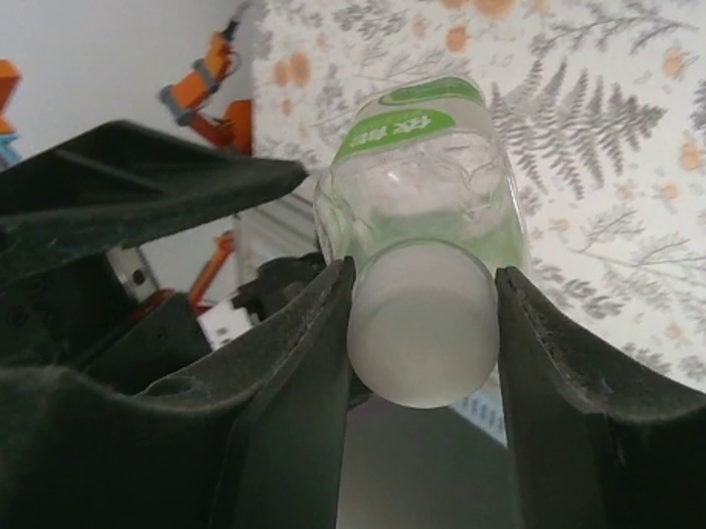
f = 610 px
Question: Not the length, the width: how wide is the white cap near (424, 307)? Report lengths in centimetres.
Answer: 3.0 centimetres.

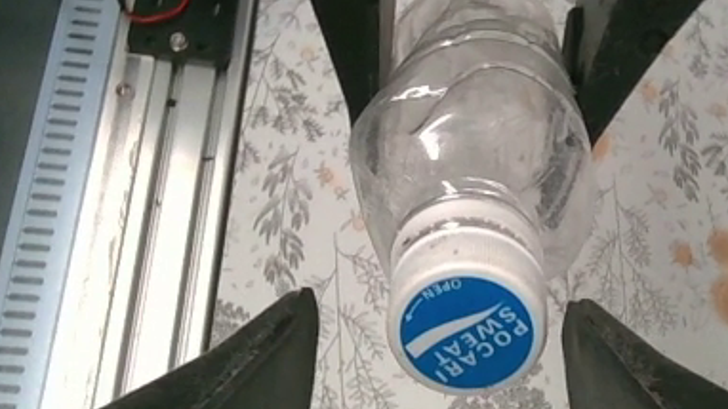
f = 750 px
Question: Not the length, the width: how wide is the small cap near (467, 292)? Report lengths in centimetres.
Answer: 2.7 centimetres.

